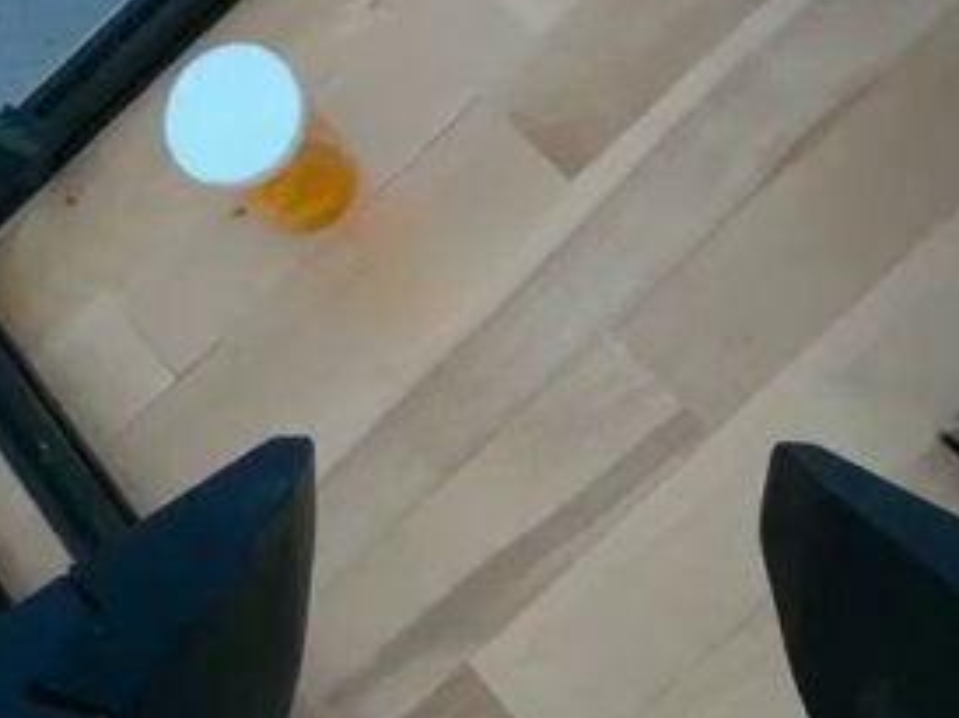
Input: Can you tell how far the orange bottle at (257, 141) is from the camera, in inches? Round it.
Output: Depth: 14 inches.
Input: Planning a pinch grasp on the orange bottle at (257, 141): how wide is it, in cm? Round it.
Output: 4 centimetres
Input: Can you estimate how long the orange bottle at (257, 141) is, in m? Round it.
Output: My estimate is 0.07 metres.
